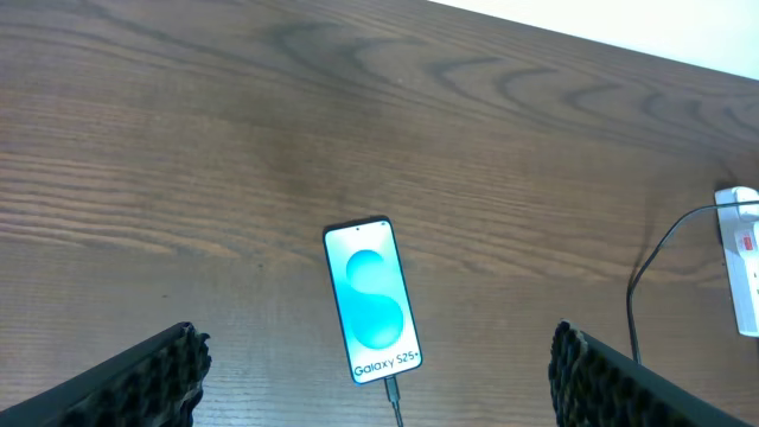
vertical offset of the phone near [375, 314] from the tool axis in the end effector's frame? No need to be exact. The gripper should go 0.19m down.
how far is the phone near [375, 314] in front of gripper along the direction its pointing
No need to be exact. Looks like 0.24m.
